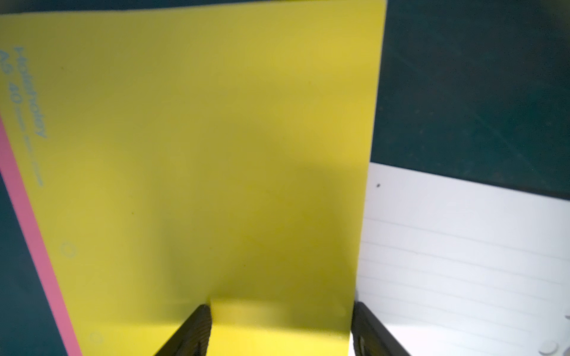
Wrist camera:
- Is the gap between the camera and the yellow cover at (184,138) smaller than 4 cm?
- No.
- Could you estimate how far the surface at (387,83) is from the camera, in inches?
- 2.8 in.
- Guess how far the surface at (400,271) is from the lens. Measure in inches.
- 3.5 in.
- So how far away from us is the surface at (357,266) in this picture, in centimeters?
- 9.0 cm.
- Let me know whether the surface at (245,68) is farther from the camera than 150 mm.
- No.
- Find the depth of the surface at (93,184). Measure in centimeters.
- 9.0 cm.
